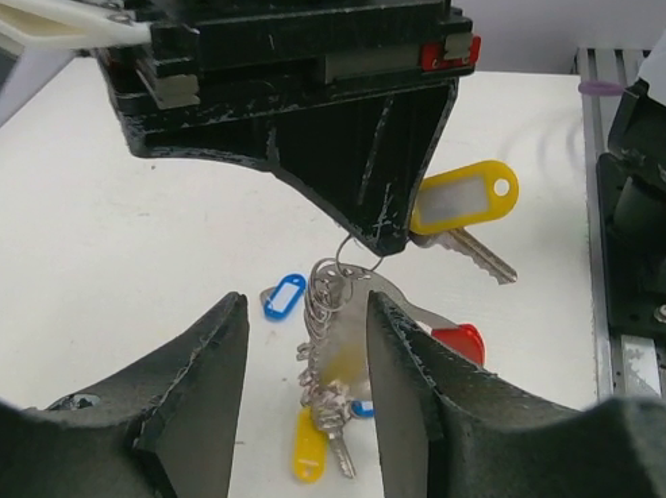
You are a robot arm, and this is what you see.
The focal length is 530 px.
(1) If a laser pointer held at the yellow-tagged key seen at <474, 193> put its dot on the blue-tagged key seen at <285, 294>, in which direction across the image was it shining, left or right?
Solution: Left
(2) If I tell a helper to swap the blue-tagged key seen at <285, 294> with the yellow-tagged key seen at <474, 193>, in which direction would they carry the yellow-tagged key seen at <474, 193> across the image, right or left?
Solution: Left
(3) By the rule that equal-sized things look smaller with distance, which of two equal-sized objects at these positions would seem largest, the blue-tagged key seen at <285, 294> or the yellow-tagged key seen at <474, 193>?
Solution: The yellow-tagged key
